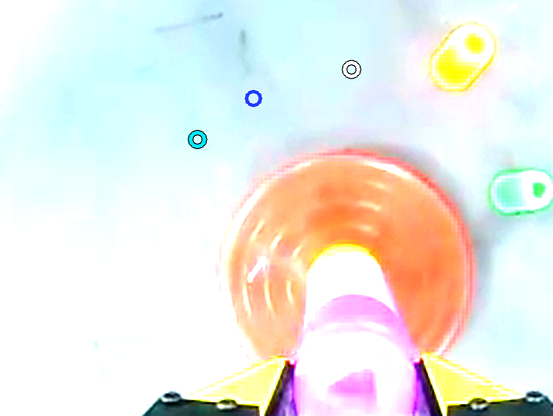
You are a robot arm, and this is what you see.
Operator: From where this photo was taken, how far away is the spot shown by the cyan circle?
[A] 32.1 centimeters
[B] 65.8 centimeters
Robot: [A] 32.1 centimeters
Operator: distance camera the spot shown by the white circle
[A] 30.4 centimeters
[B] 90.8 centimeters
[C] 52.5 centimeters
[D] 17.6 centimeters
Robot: [A] 30.4 centimeters
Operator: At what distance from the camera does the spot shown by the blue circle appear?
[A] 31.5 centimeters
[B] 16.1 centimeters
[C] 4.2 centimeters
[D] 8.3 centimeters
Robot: [A] 31.5 centimeters
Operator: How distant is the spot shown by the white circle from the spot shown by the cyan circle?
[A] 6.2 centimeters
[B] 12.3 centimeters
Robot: [B] 12.3 centimeters
